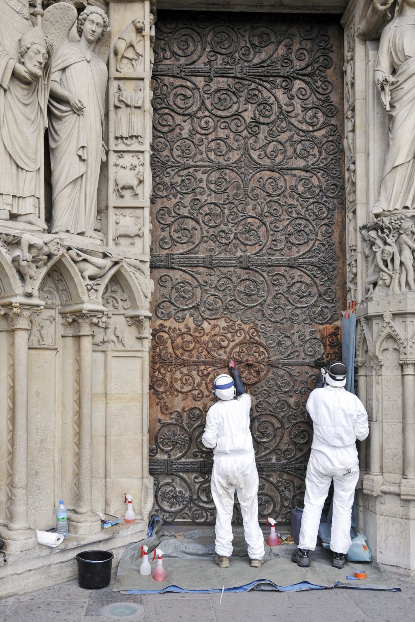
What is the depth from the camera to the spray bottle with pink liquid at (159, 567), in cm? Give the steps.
Edges: (158, 548), (159, 581)
Physical size across the view ≈ 25.5 cm
Size in pixels = sqrt((159 - 158)^2 + (581 - 548)^2) = 33 px
Focal length ≈ 580 px
Distance = focal length * physical size / size in pixels = 580 * 25.5 / 33 = 448.2 cm
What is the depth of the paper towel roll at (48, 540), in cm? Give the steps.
Edges: (36, 535), (64, 538)
Physical size across the view ≈ 21.4 cm
Size in pixels = sqrt((64 - 36)^2 + (538 - 535)^2) = 28 px
Distance = focal length * physical size / size in pixels = 580 * 21.4 / 28 = 443.3 cm
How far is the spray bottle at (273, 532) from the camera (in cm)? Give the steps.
Edges: (273, 518), (273, 546)
Physical size across the view ≈ 25.1 cm
Size in pixels = 546 - 518 = 28 px
Distance = focal length * physical size / size in pixels = 580 * 25.1 / 28 = 519.9 cm
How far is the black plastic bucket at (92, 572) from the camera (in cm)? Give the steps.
Edges: (94, 550), (94, 589)
Physical size across the view ≈ 29.2 cm
Size in pixels = 589 - 550 = 39 px
Distance = focal length * physical size / size in pixels = 580 * 29.2 / 39 = 434.3 cm
